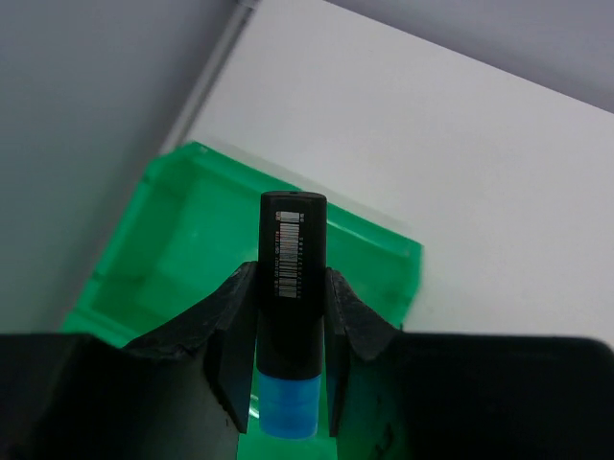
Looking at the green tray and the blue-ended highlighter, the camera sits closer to the blue-ended highlighter.
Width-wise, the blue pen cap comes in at 2.1cm.
